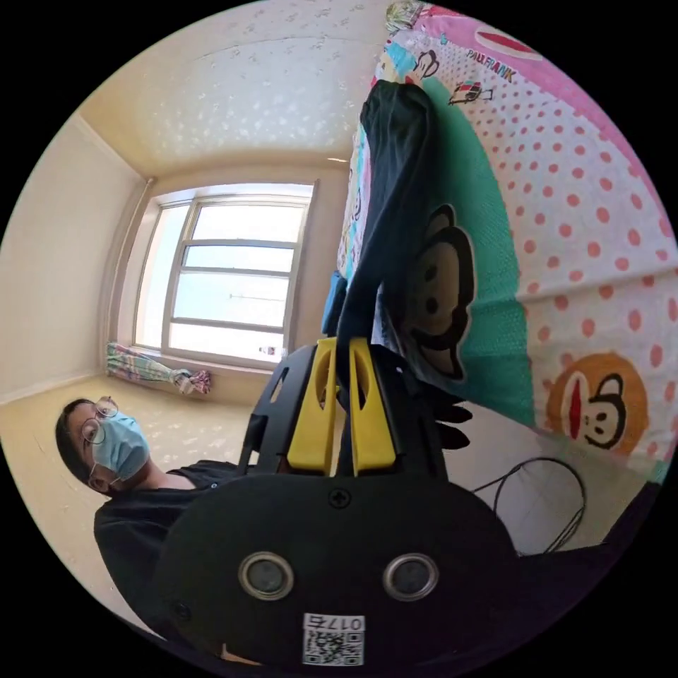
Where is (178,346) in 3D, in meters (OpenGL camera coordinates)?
(-1.654, -0.015, -1.640)

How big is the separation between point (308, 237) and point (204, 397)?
1672mm

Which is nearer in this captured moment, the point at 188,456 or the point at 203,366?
the point at 188,456

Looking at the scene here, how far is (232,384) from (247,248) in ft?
4.173

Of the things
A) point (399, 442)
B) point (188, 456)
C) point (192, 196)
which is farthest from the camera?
point (192, 196)

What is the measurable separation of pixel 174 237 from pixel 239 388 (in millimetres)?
1777

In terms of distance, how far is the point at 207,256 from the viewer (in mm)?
1600

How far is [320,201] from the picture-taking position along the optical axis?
57.58 inches

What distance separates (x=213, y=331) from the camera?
5.484 feet

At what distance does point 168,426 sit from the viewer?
100.0 cm

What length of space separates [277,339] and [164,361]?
119.6 cm

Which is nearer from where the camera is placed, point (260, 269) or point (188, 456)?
point (188, 456)

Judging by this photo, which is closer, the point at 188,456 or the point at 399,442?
the point at 399,442

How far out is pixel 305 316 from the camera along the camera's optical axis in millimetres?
1598

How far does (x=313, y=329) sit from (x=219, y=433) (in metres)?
1.066

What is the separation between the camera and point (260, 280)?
168.1 cm

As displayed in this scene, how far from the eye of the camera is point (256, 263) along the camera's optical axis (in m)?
1.665

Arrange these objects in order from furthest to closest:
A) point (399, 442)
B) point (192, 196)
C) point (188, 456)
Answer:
point (192, 196), point (188, 456), point (399, 442)

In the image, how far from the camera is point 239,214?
1.585 meters

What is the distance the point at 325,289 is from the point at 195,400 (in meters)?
1.493

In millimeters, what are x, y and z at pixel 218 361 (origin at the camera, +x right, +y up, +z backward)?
(-1132, -153, -1654)

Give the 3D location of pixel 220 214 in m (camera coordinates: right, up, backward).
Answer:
(-1.219, 1.340, -1.557)

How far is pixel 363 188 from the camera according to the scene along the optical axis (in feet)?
2.084
